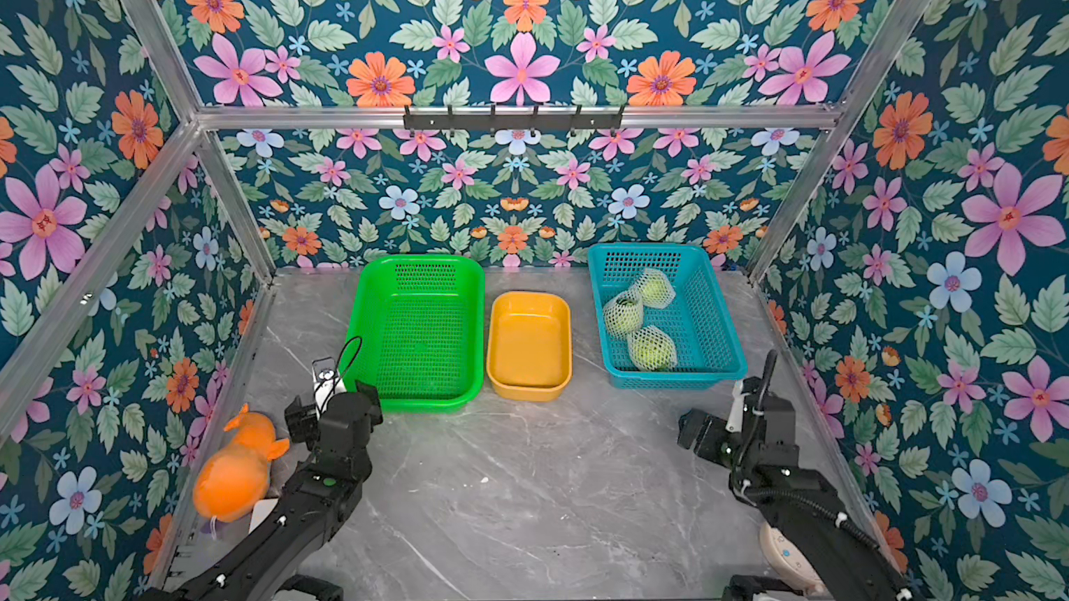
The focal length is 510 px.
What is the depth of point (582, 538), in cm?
84.9
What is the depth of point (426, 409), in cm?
98.0
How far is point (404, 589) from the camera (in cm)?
80.0
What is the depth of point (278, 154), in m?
1.034
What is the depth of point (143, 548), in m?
0.849
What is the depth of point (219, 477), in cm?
82.8
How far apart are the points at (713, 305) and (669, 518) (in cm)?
43.8
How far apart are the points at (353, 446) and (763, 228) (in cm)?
102.6
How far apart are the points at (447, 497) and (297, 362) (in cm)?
43.1
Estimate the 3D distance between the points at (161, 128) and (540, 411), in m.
0.847
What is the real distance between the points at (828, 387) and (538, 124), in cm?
77.7
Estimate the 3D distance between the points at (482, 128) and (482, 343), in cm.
39.9
